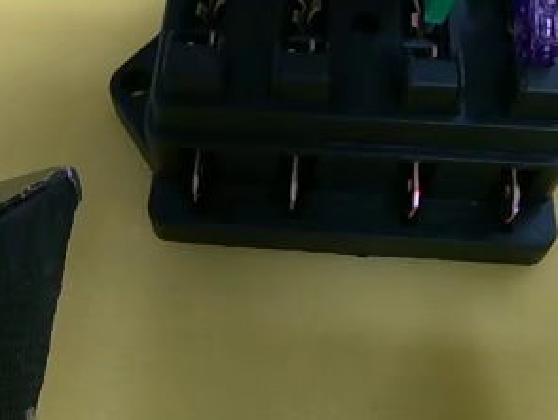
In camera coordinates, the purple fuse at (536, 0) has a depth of ten centimetres.
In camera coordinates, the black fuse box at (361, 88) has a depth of ten centimetres.
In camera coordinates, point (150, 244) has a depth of twelve centimetres.
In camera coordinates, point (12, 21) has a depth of fourteen centimetres.
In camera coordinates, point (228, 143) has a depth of eleven centimetres.
